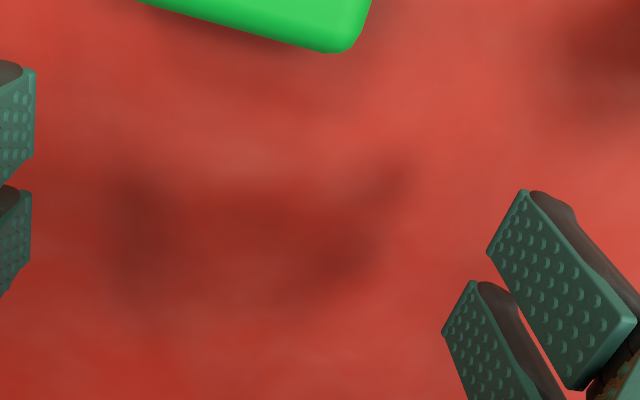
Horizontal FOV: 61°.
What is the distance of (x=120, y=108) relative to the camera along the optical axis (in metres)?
0.162

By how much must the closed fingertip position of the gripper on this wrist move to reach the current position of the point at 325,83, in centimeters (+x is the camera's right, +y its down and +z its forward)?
(1.3, -4.0, 2.7)

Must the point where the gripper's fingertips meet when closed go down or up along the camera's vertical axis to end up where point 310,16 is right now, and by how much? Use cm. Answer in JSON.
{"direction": "up", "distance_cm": 4.7}

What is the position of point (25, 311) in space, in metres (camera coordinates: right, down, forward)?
(-0.109, 0.041, 0.200)

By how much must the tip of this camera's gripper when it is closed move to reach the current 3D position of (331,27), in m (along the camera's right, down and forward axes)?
(0.014, -0.045, -0.011)

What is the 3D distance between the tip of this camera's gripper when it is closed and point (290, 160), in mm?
44

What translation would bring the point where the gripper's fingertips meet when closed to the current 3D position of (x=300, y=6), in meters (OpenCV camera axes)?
(0.007, -0.049, -0.014)

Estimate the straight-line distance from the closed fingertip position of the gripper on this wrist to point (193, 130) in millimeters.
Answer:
50

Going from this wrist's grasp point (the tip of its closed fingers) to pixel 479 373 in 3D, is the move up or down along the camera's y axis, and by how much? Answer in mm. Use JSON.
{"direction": "down", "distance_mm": 38}

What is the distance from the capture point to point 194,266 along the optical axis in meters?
0.195

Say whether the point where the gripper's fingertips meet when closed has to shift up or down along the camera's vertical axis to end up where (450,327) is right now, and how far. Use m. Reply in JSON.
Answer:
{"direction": "down", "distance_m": 0.030}

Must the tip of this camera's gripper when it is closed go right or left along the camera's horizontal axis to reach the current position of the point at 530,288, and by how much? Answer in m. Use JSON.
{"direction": "right", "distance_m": 0.059}

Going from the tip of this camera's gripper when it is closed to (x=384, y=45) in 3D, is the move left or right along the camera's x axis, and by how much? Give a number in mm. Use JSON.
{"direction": "right", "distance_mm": 30}

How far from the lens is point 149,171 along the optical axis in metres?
0.174

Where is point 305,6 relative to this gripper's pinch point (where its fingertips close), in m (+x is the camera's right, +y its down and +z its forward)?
(0.008, -0.049, -0.014)

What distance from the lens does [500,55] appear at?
0.162 metres

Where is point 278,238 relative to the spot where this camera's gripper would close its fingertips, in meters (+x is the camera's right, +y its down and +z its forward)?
(-0.003, 0.008, 0.056)

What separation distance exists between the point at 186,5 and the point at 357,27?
3.9 cm
